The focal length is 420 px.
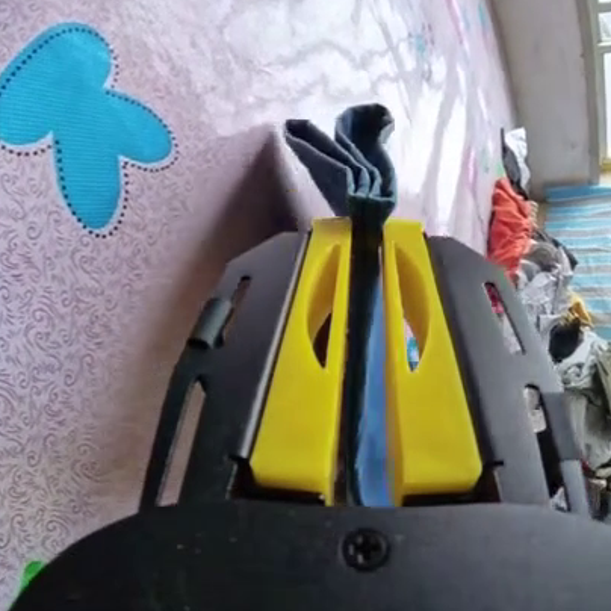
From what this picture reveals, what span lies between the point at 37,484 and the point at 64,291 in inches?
3.89

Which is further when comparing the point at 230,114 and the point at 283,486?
the point at 230,114

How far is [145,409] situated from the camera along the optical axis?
9.57 inches

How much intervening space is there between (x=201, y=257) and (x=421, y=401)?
223mm

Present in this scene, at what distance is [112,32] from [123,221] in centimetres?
11.1

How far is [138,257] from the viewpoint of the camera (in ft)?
0.77

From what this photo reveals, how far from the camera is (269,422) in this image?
7.5cm

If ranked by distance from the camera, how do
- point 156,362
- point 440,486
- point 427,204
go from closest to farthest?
point 440,486
point 156,362
point 427,204

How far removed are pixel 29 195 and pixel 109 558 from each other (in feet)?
0.60

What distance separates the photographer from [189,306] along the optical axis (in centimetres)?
26.9

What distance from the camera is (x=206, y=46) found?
260 mm

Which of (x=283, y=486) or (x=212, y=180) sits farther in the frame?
(x=212, y=180)

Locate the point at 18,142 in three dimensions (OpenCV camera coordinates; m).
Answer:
(-0.139, -0.070, 0.169)

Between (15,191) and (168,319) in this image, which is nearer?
(15,191)

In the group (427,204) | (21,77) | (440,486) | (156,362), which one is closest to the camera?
(440,486)

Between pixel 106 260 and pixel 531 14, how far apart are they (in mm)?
2272

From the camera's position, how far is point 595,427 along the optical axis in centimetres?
113.6

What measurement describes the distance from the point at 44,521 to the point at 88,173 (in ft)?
0.59

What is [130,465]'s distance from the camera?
23.4cm

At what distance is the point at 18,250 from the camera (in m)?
0.18

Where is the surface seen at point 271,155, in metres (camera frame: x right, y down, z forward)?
(-0.029, -0.119, 0.327)

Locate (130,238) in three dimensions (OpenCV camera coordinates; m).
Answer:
(-0.099, -0.035, 0.230)

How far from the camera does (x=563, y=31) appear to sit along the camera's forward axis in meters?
1.57
